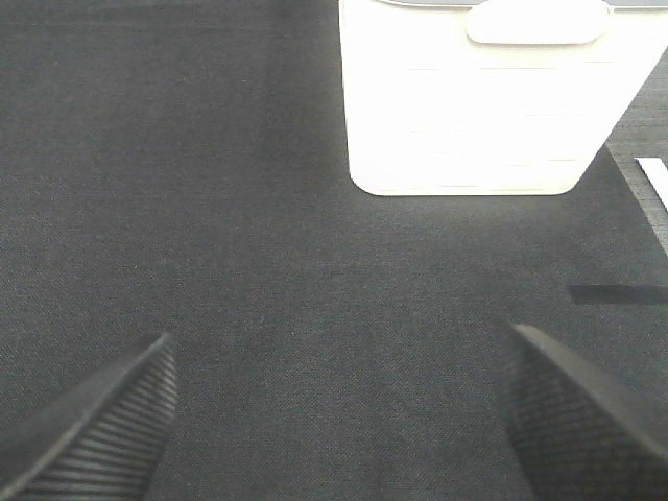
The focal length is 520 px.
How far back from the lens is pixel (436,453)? 13.3 inches
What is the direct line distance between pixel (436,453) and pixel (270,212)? 9.5 inches
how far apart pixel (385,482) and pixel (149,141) 15.2 inches
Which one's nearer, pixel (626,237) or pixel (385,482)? pixel (385,482)
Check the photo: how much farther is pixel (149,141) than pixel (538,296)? 4.5 inches
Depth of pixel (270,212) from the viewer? 18.4 inches
